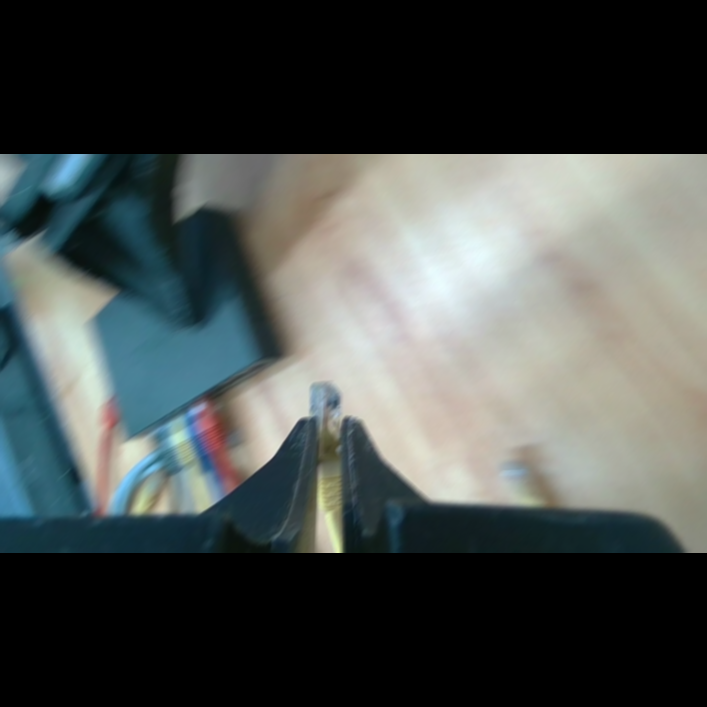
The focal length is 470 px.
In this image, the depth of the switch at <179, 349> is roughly 29.6 cm.
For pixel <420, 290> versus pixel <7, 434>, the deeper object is pixel <7, 434>.
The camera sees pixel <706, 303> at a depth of 16.9 cm.
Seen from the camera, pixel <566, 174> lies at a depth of 19.0 cm.
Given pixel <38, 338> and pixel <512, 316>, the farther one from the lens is pixel <38, 338>.
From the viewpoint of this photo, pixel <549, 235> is 19.5 cm away.
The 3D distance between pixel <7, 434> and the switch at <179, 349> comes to 40.2 cm.
